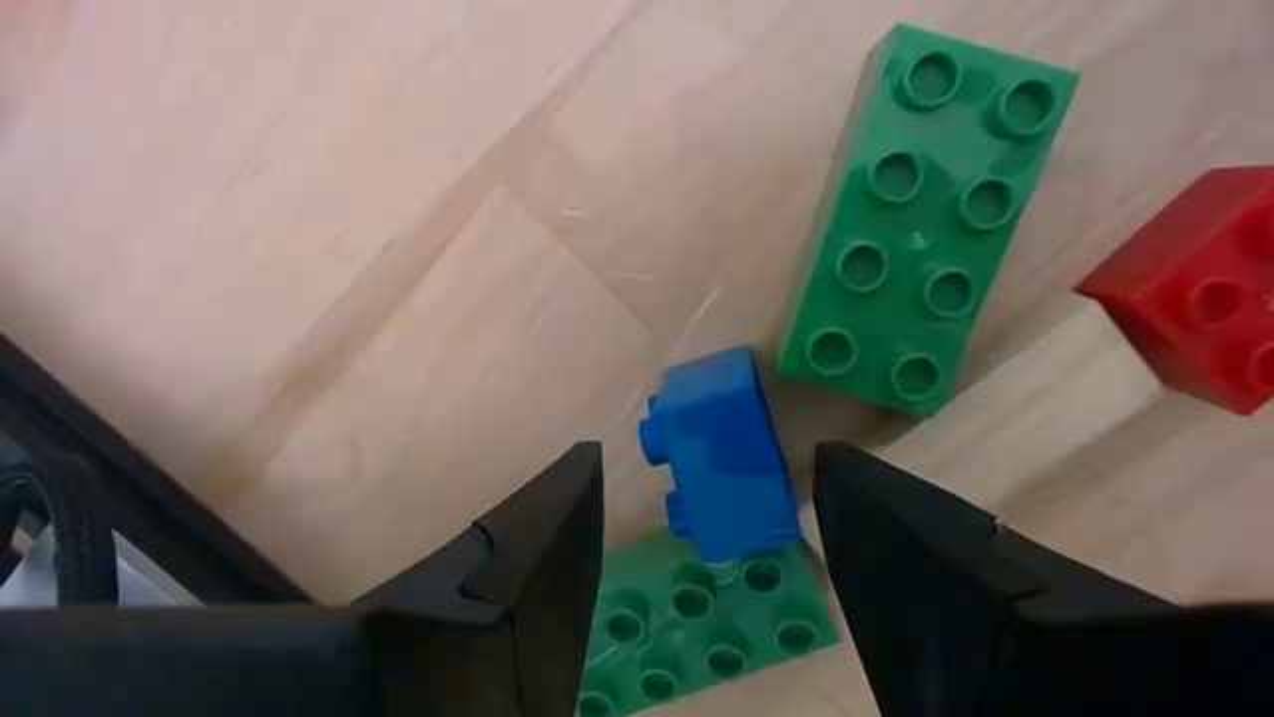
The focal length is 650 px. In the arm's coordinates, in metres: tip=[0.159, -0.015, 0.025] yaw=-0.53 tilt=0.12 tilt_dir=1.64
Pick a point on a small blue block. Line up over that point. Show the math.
Small blue block: pixel (721, 463)
Going straight down, the gripper lands at: (700, 460)
Error right in the picture ≈ 0.004 m
Error up in the picture ≈ 0.000 m
Picture right, in the arm's axes = (cos(yaw), sin(yaw)) = (cos(-0.53), sin(-0.53)) = (0.863, -0.506)
Picture up, in the arm's axes = (-sin(yaw), cos(yaw)) = (0.506, 0.863)
Move = error right × picture right + error up × picture up = 0.004 × (0.863, -0.506) + 0.000 × (0.506, 0.863) = (0.003, -0.002) m
Goal = tip + move = (0.159, -0.015) + (0.003, -0.002) = (0.162, -0.017) m
Distance to move = √(0.003² + (-0.002)²) = 0.004 m
Lined up before the move (within 0.02 m)? 0.004 < 0.02, so yes
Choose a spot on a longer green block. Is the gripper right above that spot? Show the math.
Longer green block: pixel (932, 220)
Going straight down, the gripper lands at: (700, 460)
Error right in the picture ≈ 0.040 m
Error up in the picture ≈ 0.042 m
Picture right, in the arm's axes = (cos(yaw), sin(yaw)) = (cos(-0.53), sin(-0.53)) = (0.863, -0.506)
Picture up, in the arm's axes = (-sin(yaw), cos(yaw)) = (0.506, 0.863)
Move = error right × picture right + error up × picture up = 0.040 × (0.863, -0.506) + 0.042 × (0.506, 0.863) = (0.056, 0.016) m
Goal = tip + move = (0.159, -0.015) + (0.056, 0.016) = (0.215, 0.001) m
Distance to move = √(0.056² + 0.016²) = 0.058 m
Lined up (within 0.02 m)? 0.058 ≥ 0.02, so no
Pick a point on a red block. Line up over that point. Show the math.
Red block: pixel (1205, 289)
Going straight down, the gripper lands at: (700, 460)
Error right in the picture ≈ 0.087 m
Error up in the picture ≈ 0.031 m
Picture right, in the arm's axes = (cos(yaw), sin(yaw)) = (cos(-0.53), sin(-0.53)) = (0.863, -0.506)
Picture up, in the arm's axes = (-sin(yaw), cos(yaw)) = (0.506, 0.863)
Move = error right × picture right + error up × picture up = 0.087 × (0.863, -0.506) + 0.031 × (0.506, 0.863) = (0.091, -0.017) m
Goal = tip + move = (0.159, -0.015) + (0.091, -0.017) = (0.250, -0.032) m
Distance to move = √(0.091² + (-0.017)²) = 0.093 m
Lined up before the move (within 0.02 m)? 0.093 ≥ 0.02, so no
